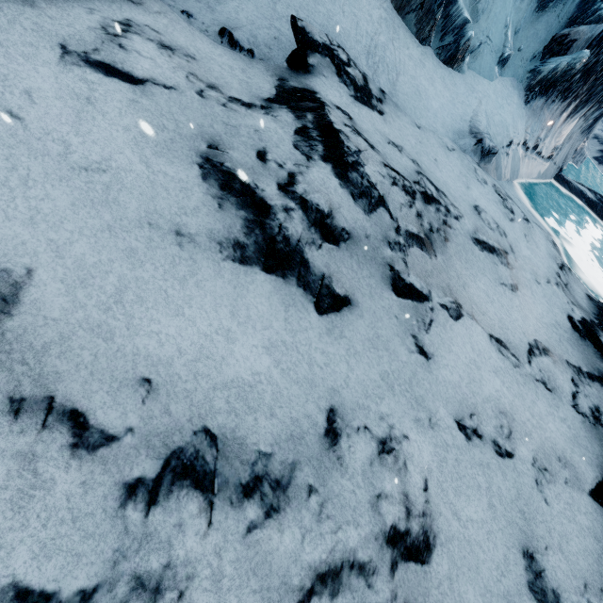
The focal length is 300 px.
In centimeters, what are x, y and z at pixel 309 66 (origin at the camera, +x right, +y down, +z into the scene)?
(17, -499, 640)

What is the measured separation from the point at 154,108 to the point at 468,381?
5.81 meters

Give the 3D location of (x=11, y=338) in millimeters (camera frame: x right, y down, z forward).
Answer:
(-2177, 280, 2266)

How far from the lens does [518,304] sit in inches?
257

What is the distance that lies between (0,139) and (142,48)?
2.62m

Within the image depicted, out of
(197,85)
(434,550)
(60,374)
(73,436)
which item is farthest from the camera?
(197,85)

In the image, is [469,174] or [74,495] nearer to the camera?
[74,495]

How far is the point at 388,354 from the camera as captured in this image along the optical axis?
401 cm

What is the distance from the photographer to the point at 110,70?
3947 mm

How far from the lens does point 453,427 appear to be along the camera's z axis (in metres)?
3.94

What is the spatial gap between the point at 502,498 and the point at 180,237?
5.06 m

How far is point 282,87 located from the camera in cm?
572

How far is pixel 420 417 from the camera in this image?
148 inches

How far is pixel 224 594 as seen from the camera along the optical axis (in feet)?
6.84

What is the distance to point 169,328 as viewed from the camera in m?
2.93

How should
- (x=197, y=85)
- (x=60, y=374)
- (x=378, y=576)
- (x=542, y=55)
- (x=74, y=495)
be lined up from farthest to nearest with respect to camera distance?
(x=542, y=55), (x=197, y=85), (x=378, y=576), (x=60, y=374), (x=74, y=495)

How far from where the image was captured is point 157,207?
3.44m

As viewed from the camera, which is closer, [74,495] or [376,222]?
[74,495]

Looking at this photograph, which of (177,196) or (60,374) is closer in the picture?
(60,374)

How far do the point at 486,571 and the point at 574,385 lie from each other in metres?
4.18

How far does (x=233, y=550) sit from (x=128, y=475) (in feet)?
3.09

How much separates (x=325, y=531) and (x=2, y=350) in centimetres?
291

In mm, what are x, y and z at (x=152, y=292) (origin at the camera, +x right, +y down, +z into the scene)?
(-1496, -90, 3020)
